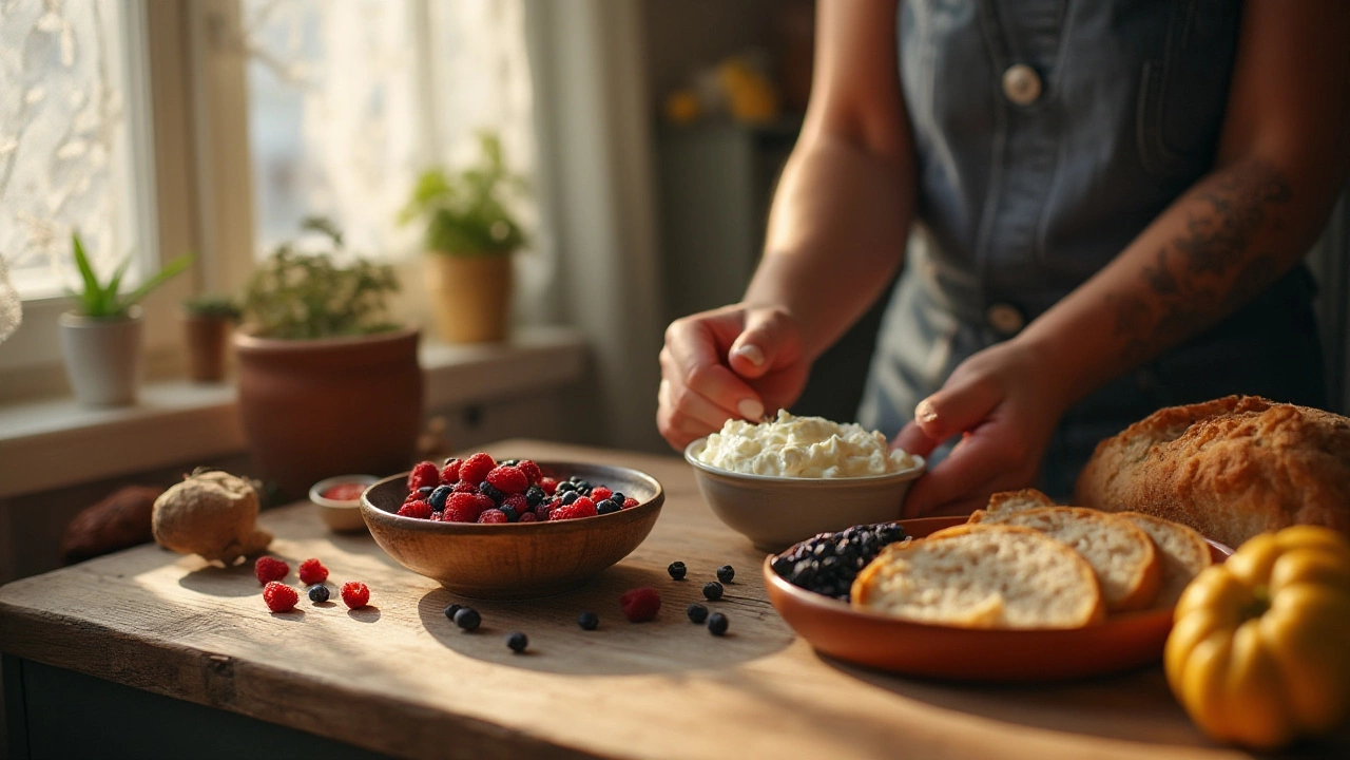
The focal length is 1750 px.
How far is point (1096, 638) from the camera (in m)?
0.95
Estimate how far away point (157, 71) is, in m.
1.67
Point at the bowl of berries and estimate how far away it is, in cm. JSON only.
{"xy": [512, 524], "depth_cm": 108.0}
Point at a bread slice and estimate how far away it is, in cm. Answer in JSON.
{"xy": [982, 578], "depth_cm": 100.3}
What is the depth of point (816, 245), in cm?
150.4
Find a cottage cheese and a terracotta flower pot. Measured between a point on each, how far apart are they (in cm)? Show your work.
Cottage cheese: at (804, 448), depth ≈ 117.8 cm
Terracotta flower pot: at (329, 405), depth ≈ 146.4 cm
Difference in the image plane ≈ 37.7 cm
Depth difference = 146.4 - 117.8 = 28.6 cm
Total distance = √(difference in the image plane² + depth difference²) = √(37.7² + 28.6²) = 47.3 cm
